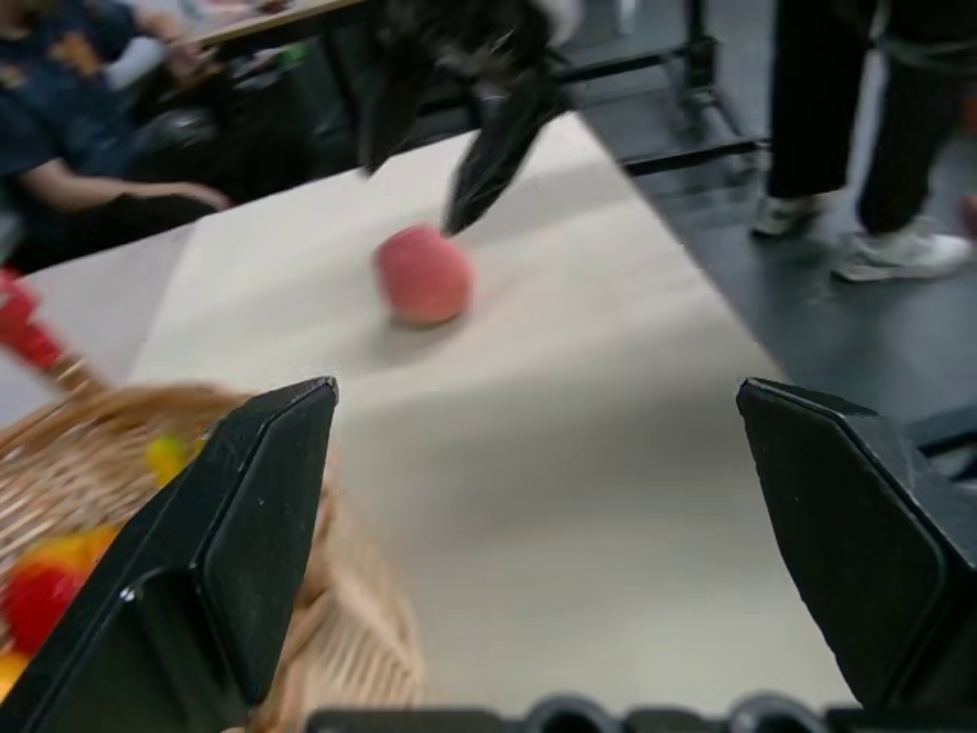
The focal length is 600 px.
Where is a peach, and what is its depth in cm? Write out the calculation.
Pixel: (423, 274)
Opposite edges: (406, 229), (443, 323)
Span in pixels = sqrt((443 - 406)^2 + (323 - 229)^2) = 101 px
Physical span: about 6.3 cm
Depth = focal length * physical span / span in pixels = 600 * 6.3 / 101 = 37.4 cm
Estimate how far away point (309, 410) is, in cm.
9.1
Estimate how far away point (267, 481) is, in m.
0.074
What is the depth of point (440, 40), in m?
0.254
